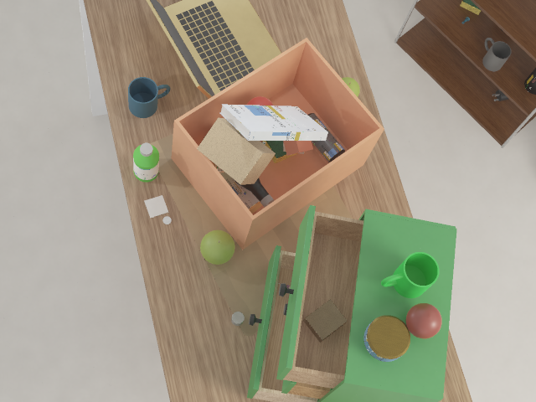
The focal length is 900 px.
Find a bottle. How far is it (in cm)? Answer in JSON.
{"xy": [146, 162], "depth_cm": 216.4}
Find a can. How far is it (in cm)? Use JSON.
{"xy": [387, 338], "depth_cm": 171.1}
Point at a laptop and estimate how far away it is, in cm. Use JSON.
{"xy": [216, 40], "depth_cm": 241.7}
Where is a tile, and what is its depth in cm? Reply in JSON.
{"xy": [156, 206], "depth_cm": 223.9}
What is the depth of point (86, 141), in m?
3.09
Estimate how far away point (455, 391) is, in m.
2.17
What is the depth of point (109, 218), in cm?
300.2
